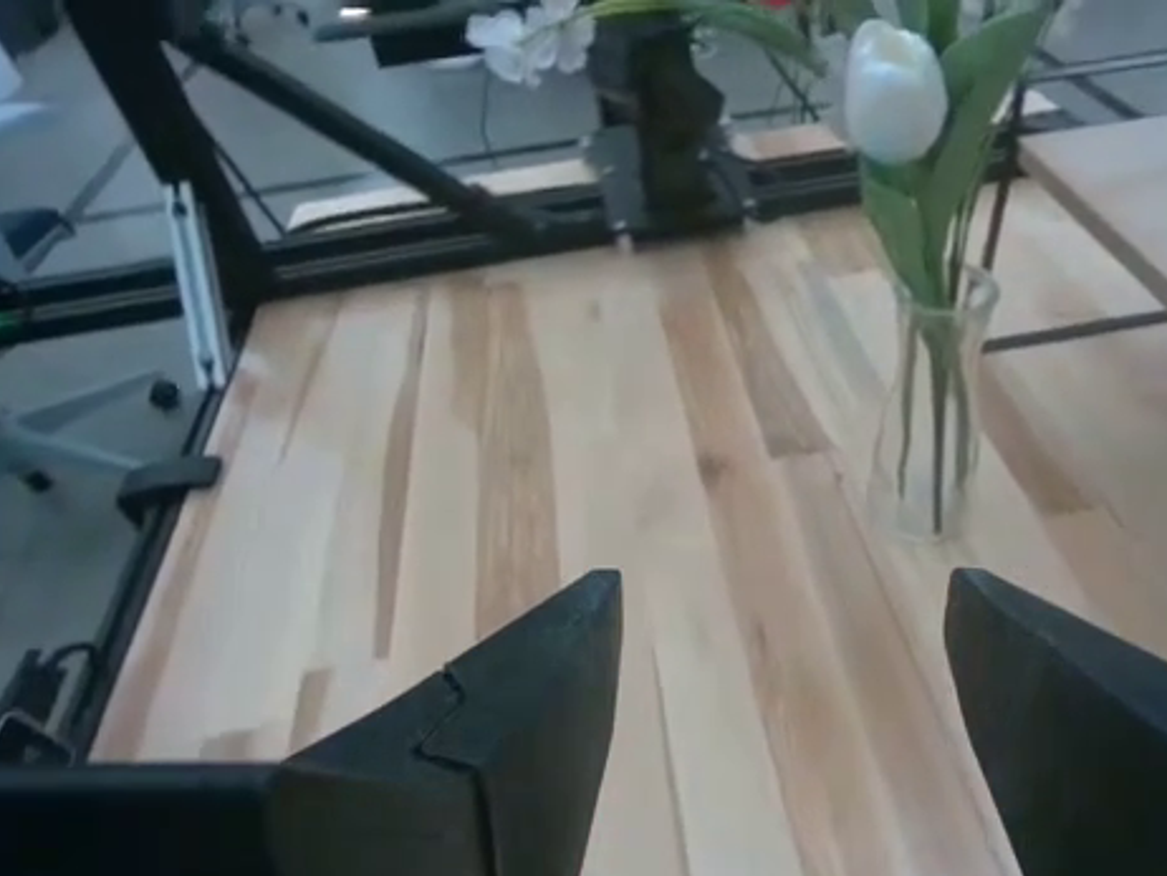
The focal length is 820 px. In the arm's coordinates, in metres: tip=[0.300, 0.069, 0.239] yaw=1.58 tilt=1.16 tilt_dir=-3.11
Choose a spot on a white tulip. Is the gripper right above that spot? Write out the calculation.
White tulip: pixel (892, 87)
Going straight down, the gripper lands: below the image
Error right in the image ~ 0.048 m
Error up in the image ~ 0.199 m
Image right, in the arm's axes = (cos(yaw), sin(yaw)) = (cos(1.58), sin(1.58)) = (-0.009, 1.000)
Image up, in the arm's axes = (-sin(yaw), cos(yaw)) = (-1.000, -0.009)
Move = error right * image right + error up * image up = 0.048 * (-0.009, 1.000) + 0.199 * (-1.000, -0.009) = (-0.199, 0.046) m
Target = tip + move = (0.300, 0.069) + (-0.199, 0.046) = (0.101, 0.115) m
Length of the move = sqrt((-0.199)**2 + 0.046**2) = 0.204 m
Lined up (within 0.02 m)? 0.204 >= 0.02, so no
